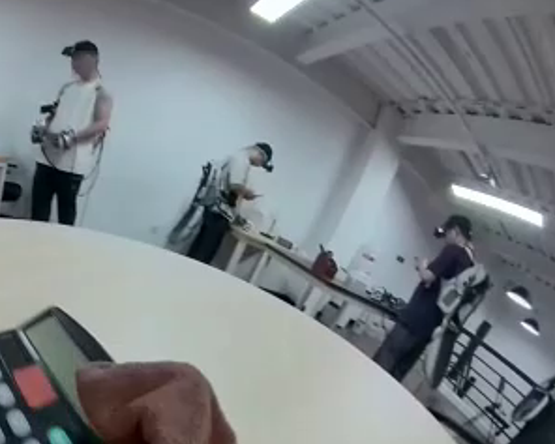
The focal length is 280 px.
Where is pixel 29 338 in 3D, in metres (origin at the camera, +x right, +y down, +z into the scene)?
(-0.155, 0.066, 0.122)

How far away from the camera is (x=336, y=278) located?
6.881ft

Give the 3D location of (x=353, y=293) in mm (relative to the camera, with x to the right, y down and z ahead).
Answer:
(523, 452, 1949)

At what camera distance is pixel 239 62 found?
10.129ft

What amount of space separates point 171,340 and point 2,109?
332.3 cm

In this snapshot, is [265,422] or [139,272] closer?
[265,422]

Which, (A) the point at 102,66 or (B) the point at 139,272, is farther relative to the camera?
(A) the point at 102,66

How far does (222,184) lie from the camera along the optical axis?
2.657m

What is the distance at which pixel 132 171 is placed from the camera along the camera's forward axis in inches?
108.23

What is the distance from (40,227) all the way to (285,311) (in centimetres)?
54.0

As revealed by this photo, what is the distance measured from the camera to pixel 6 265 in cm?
23.7

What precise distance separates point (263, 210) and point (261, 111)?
1121 millimetres

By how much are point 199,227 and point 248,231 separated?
1.659 ft

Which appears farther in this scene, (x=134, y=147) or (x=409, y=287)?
(x=409, y=287)

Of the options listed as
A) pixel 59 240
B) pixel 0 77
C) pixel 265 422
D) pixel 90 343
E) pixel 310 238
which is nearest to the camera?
pixel 90 343

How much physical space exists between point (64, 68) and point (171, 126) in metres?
1.233

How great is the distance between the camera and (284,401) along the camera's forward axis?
301 mm

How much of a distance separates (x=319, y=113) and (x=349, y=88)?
555 millimetres

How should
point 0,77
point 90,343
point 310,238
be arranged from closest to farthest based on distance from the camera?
point 90,343
point 0,77
point 310,238

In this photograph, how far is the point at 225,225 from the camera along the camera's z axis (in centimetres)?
275.4

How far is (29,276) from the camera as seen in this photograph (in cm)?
24.3

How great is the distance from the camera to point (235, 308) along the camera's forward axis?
498 mm

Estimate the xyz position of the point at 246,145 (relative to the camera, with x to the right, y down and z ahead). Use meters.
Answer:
(-0.315, -0.859, 3.306)
